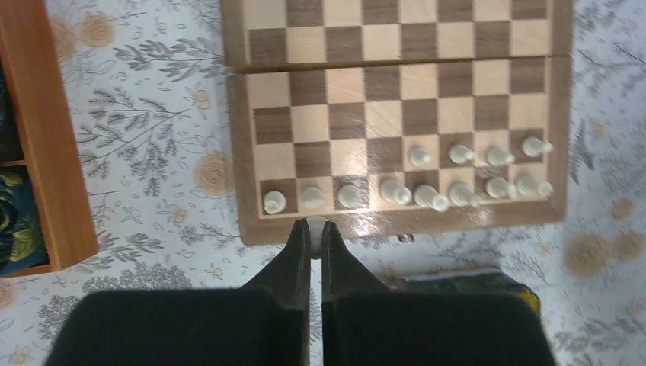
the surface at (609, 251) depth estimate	32.1 cm
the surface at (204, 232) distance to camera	30.7 cm
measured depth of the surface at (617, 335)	33.2 cm
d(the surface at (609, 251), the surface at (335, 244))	35.2 cm
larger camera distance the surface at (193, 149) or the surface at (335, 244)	The surface at (193, 149)
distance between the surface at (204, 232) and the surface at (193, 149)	7.8 cm
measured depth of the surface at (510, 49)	26.9 cm
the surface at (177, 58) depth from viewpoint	28.7 cm
